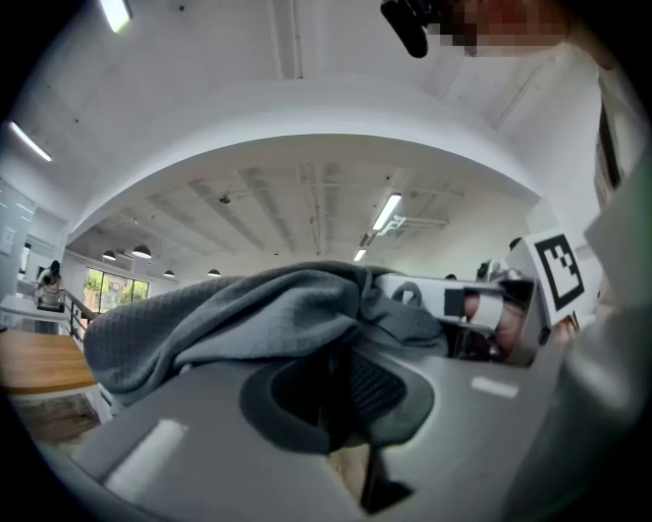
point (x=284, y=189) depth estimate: 297.5 cm
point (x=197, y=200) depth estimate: 293.3 cm
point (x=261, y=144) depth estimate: 71.8 cm
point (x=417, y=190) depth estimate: 233.3 cm
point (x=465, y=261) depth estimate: 236.4 cm
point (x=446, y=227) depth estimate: 286.5 cm
